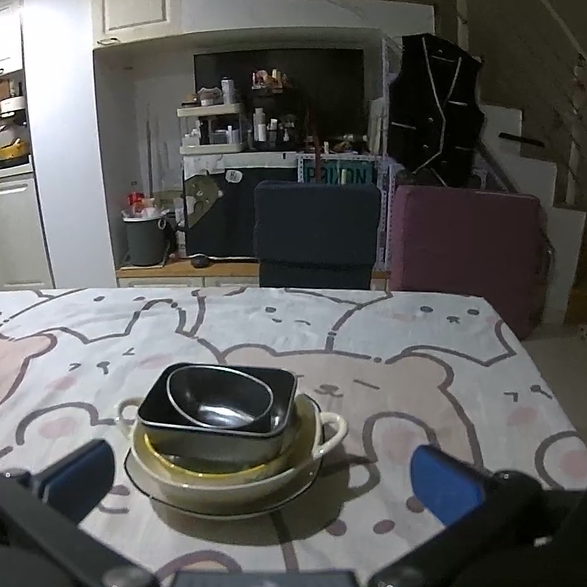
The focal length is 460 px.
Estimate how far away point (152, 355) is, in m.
0.667
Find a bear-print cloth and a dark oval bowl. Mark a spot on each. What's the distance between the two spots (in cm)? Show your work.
Bear-print cloth: at (31, 374), depth ≈ 62.7 cm
Dark oval bowl: at (213, 396), depth ≈ 44.4 cm
Offset across the image ≈ 30.0 cm
Depth offset = 62.7 - 44.4 = 18.3 cm
Straight-line distance = √(offset across the image² + depth offset²) = √(30.0² + 18.3²) = 35.1 cm
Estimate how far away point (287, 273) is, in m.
1.486
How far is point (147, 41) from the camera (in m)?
1.887
